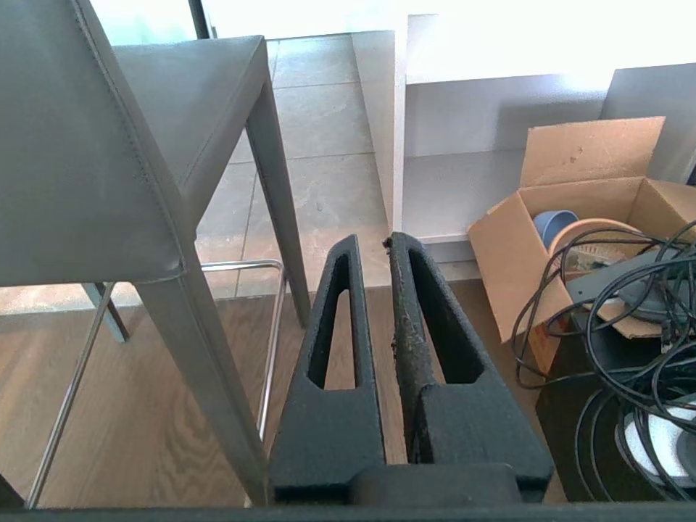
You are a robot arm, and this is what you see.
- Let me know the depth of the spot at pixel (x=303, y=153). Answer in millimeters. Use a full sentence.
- The depth of the spot at pixel (x=303, y=153) is 1468 mm.
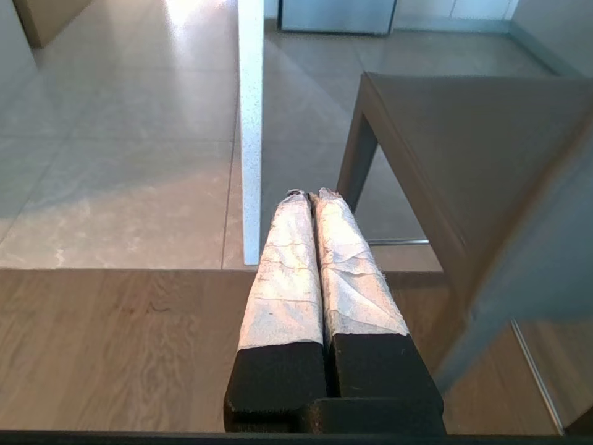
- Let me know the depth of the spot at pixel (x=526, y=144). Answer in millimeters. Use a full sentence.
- The depth of the spot at pixel (x=526, y=144) is 504 mm.
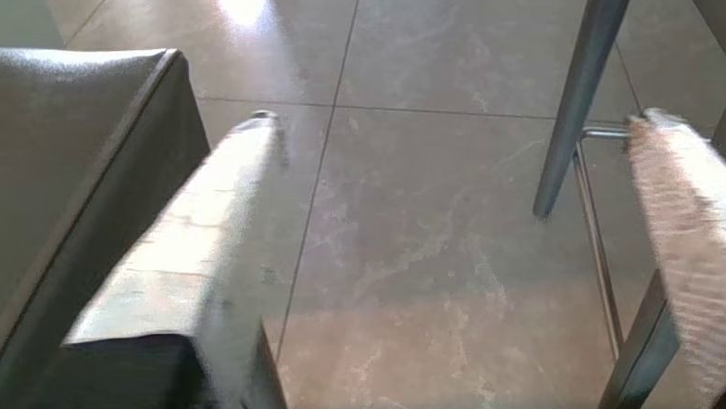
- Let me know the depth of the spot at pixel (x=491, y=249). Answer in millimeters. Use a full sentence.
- The depth of the spot at pixel (x=491, y=249) is 917 mm.
